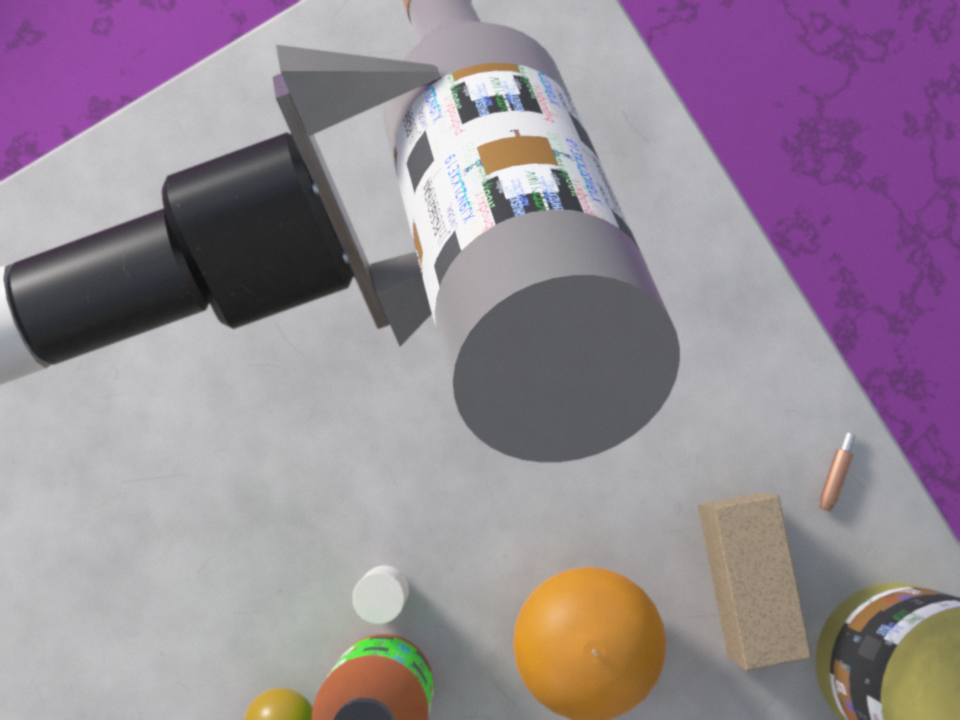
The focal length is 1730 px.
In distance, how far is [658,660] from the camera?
2.951ft

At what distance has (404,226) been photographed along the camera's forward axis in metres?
0.970

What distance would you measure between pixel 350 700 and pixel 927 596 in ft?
0.961

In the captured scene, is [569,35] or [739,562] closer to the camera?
[739,562]

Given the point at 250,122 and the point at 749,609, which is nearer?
the point at 749,609

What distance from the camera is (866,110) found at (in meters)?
1.587

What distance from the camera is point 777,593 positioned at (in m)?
0.891

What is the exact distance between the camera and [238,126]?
97.3cm

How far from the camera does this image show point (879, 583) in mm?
959

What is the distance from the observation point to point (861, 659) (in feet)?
2.792

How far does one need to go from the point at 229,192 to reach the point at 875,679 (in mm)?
387

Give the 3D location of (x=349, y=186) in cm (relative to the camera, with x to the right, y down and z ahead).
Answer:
(-7.3, -9.8, 97.1)

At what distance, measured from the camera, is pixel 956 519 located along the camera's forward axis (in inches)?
61.61

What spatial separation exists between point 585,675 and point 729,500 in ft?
0.424

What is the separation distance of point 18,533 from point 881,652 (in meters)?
0.470

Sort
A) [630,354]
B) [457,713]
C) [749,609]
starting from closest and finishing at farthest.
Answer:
1. [630,354]
2. [749,609]
3. [457,713]

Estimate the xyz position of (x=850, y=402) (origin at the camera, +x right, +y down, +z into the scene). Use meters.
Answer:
(0.207, 0.024, 0.965)
